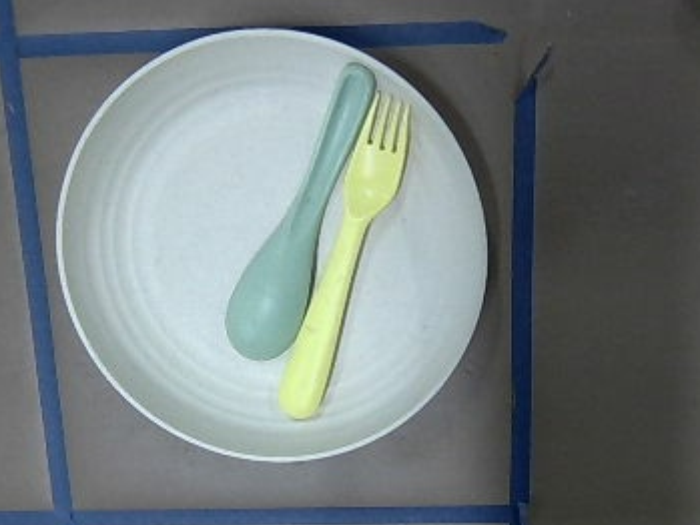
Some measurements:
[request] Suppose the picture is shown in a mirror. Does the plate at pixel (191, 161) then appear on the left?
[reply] no
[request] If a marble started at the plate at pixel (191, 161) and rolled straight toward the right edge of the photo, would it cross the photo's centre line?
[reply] yes
